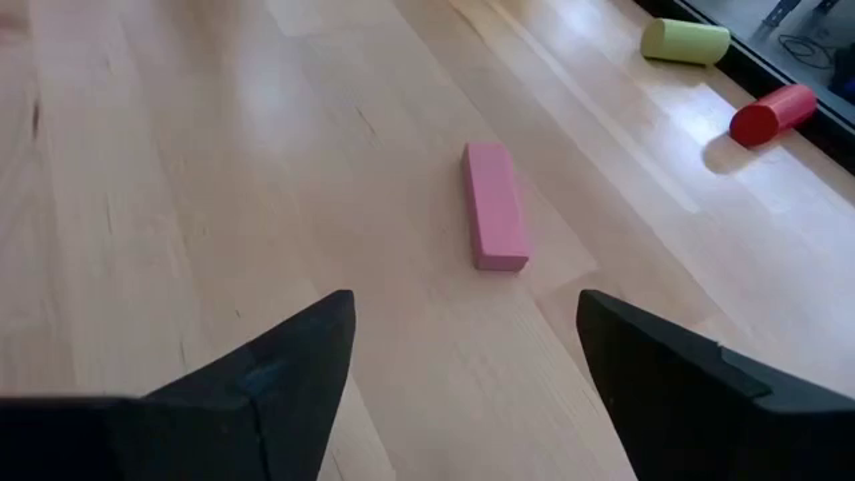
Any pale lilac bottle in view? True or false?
False.
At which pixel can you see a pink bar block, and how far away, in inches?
(494, 207), 8.8in
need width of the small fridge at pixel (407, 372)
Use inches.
Not in view.
